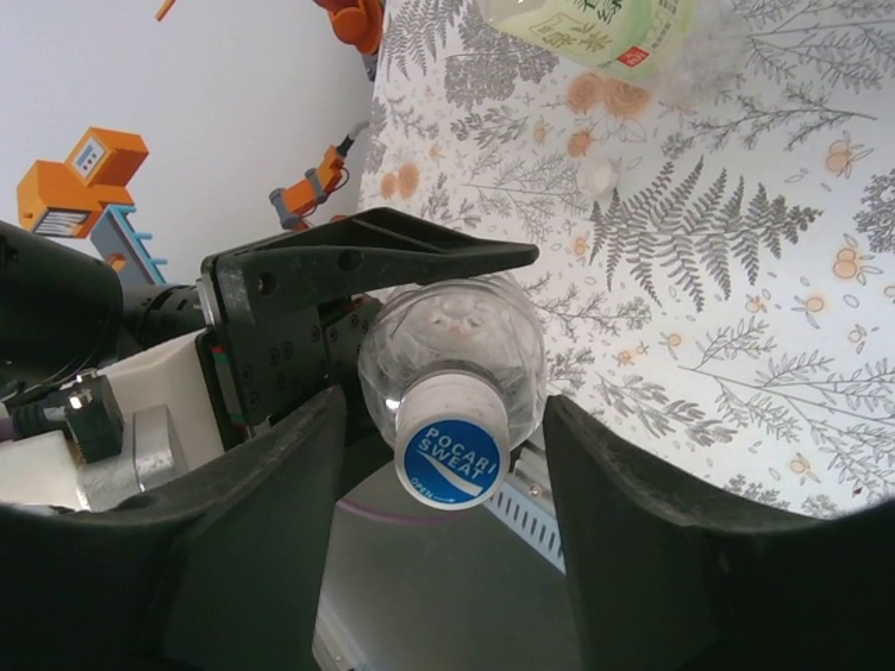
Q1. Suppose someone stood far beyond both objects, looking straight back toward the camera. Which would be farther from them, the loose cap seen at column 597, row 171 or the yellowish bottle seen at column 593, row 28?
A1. The yellowish bottle

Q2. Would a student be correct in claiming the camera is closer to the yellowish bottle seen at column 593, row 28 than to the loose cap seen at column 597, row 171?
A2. Yes

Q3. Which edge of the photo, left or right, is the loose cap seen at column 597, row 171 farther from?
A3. Left

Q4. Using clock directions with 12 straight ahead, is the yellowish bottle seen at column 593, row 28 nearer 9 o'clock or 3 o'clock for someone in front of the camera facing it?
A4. 9 o'clock

